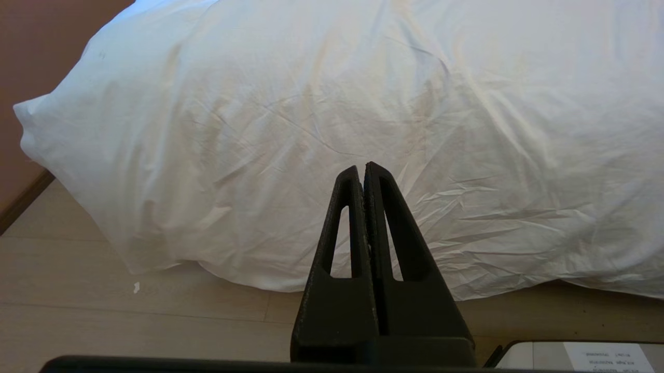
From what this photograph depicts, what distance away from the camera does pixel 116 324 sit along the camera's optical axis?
2.611ft

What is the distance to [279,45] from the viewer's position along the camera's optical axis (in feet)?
1.462

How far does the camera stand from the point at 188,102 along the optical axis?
450 mm

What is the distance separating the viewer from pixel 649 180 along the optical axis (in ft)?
1.281

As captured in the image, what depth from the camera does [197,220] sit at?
52.7 cm

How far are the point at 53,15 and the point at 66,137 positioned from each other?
3.537 ft

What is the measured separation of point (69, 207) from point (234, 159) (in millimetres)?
902

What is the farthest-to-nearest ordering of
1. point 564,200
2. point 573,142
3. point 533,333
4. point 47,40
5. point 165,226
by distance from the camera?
point 47,40, point 533,333, point 165,226, point 564,200, point 573,142

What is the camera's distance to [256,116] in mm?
444

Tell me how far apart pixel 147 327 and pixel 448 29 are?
86.2cm

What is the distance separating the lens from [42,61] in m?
1.161

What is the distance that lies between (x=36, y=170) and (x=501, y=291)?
1.407 meters

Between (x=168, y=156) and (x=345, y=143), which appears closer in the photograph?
(x=345, y=143)

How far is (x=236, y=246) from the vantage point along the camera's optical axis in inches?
21.75

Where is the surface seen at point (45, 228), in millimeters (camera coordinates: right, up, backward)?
(-864, -116, -1001)

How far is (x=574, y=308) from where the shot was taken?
2.438 feet

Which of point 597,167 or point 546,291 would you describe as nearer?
point 597,167

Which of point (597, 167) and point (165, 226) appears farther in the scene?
point (165, 226)

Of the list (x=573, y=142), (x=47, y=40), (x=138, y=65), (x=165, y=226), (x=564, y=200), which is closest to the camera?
(x=573, y=142)

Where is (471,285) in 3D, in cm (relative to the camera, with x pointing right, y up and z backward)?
(22.0, -15.5, -54.5)

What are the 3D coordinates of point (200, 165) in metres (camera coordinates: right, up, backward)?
(-0.191, 0.034, -0.481)

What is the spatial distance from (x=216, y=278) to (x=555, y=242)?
72.5 cm

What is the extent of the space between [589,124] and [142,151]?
0.569m
